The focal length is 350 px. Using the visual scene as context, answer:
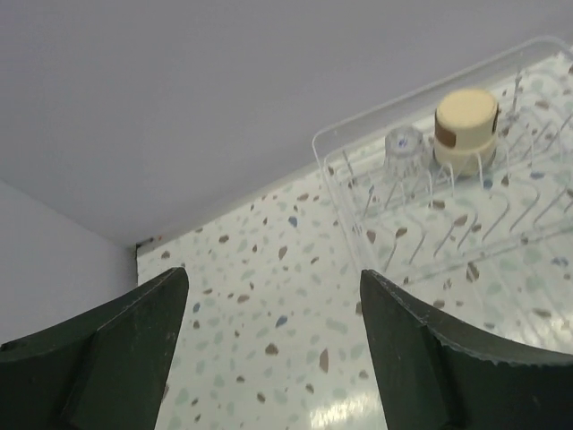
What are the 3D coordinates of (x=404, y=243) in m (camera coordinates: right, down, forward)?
(0.150, 0.034, 0.467)

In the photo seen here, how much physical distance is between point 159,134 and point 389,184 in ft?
1.113

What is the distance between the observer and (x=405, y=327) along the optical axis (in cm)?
9.4

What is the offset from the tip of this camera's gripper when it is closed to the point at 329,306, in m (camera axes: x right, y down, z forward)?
(0.057, 0.094, 0.315)

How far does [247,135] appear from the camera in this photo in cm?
53.5

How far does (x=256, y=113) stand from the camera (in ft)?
1.659

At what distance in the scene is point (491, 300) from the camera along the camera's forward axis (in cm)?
39.7

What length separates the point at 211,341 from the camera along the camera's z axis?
501 mm

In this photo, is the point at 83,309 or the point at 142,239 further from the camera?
the point at 142,239

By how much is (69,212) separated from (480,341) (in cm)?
62.7

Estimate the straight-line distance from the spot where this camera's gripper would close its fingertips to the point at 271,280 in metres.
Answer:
0.372

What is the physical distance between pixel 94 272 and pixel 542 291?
24.75 inches

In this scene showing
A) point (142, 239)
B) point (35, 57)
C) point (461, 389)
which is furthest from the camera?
point (142, 239)

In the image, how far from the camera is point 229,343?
1.605 ft

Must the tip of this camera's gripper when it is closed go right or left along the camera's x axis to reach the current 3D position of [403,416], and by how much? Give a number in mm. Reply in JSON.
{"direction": "right", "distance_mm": 39}

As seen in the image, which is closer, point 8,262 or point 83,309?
point 8,262

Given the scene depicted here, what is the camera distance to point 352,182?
0.544m

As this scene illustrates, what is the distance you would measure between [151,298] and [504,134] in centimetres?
53.2

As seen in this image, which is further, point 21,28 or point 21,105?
point 21,105

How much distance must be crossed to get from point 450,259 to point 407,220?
7.7 centimetres

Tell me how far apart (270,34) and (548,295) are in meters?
0.435

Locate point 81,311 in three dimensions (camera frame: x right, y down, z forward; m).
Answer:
(-0.310, 0.137, 0.508)

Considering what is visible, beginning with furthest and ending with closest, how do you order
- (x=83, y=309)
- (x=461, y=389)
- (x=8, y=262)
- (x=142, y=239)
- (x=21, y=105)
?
(x=142, y=239), (x=83, y=309), (x=8, y=262), (x=21, y=105), (x=461, y=389)

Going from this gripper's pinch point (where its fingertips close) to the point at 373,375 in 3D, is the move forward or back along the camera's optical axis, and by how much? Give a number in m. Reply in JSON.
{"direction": "forward", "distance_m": 0.256}

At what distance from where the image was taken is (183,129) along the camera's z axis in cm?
49.3

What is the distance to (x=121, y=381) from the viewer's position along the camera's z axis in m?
0.090

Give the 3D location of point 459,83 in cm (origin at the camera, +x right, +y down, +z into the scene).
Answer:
(26.7, -21.4, 55.2)
